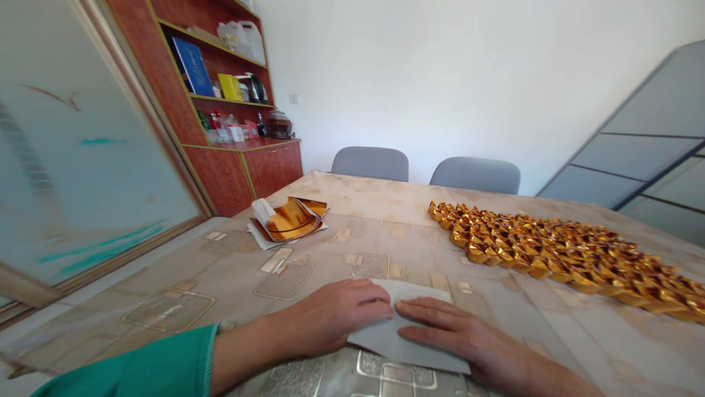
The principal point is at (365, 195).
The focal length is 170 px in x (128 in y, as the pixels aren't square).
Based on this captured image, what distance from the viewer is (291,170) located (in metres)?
1.733

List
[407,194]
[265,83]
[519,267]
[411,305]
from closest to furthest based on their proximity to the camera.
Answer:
[411,305], [519,267], [407,194], [265,83]

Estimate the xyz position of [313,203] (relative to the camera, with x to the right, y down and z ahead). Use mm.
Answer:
(-150, 29, 498)

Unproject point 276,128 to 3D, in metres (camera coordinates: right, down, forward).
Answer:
(-0.791, -0.791, 1.527)

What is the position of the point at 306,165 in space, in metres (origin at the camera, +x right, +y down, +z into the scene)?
(-0.667, -0.454, 1.929)

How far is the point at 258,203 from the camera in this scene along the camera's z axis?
42.8 centimetres

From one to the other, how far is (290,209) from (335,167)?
0.511m

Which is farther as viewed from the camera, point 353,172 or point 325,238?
point 353,172

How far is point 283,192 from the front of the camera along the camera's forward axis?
623 mm

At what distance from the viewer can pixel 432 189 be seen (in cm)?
75.8

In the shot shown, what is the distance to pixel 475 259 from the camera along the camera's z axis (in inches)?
14.79

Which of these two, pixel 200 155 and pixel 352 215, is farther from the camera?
pixel 200 155

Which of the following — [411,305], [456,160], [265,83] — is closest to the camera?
[411,305]

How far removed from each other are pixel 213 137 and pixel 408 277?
62.30 inches

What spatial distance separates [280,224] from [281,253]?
0.082 meters

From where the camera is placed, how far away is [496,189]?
807 millimetres

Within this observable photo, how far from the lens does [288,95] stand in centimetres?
154.3

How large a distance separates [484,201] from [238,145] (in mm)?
1692

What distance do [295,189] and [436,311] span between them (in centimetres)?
59.9

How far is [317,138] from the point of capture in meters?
1.697

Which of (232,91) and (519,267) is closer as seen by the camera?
(519,267)

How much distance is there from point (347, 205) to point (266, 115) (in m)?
1.661

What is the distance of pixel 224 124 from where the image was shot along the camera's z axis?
4.118 feet
